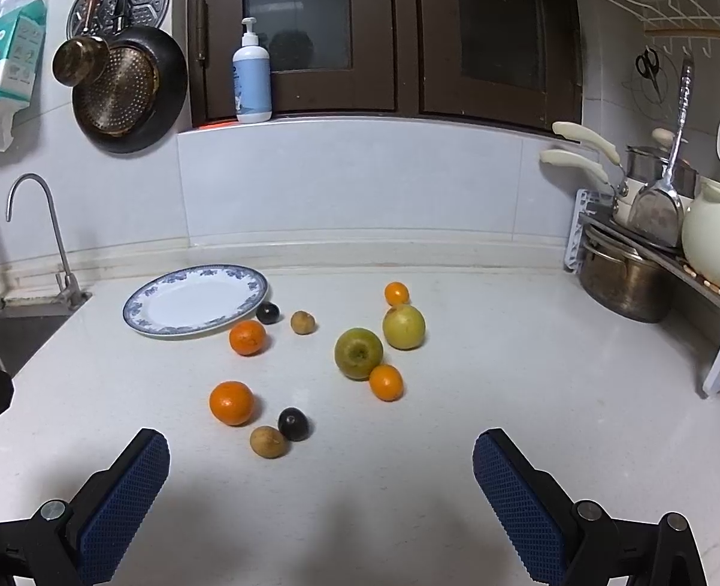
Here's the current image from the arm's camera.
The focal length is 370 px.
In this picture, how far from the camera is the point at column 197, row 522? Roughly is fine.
approx. 21 cm
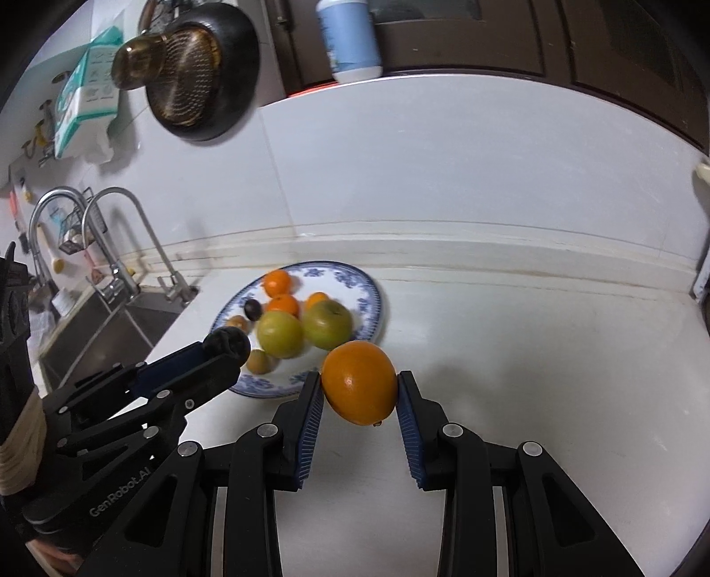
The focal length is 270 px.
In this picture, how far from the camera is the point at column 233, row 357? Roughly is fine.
approx. 14 cm
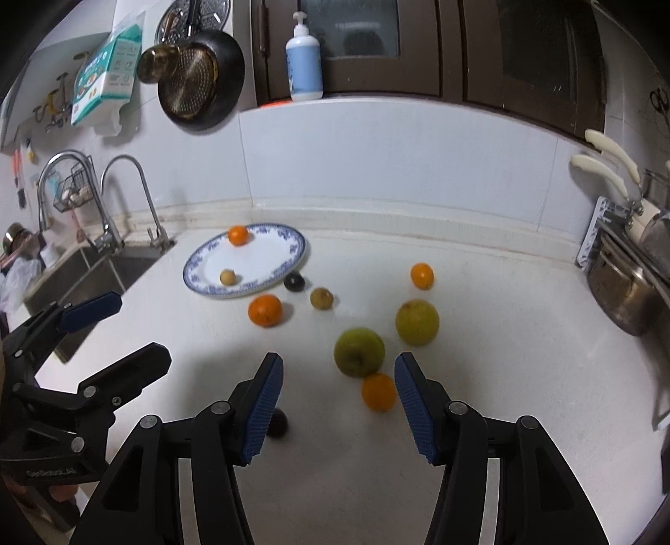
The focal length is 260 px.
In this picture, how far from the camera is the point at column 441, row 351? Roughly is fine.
approx. 27 cm
